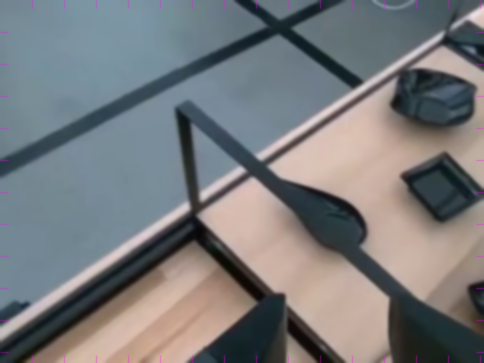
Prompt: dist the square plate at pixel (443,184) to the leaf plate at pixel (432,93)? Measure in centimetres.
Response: 10.4 centimeters

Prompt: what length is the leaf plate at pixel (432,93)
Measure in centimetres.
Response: 8.6 centimeters

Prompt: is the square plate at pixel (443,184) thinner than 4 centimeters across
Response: no

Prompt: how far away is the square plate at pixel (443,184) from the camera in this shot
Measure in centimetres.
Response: 43.7 centimeters

